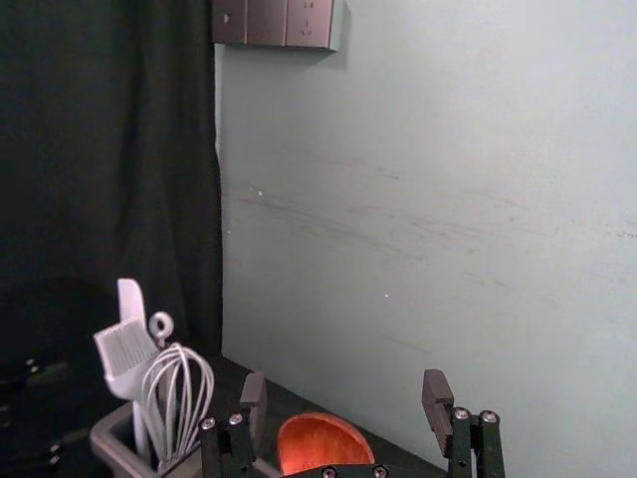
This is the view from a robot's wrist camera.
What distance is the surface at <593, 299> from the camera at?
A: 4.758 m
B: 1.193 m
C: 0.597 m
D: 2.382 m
C
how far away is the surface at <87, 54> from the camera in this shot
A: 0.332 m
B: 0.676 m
B
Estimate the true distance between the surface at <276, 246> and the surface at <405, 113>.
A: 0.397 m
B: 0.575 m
A
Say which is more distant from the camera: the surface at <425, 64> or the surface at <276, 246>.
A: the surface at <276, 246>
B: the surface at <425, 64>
A
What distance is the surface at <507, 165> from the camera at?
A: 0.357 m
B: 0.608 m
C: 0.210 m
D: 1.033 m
B
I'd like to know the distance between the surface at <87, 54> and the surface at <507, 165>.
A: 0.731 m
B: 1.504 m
A
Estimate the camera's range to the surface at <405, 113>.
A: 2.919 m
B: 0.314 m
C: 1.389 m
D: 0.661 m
D
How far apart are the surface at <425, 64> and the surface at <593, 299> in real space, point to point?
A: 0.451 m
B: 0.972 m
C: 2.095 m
A
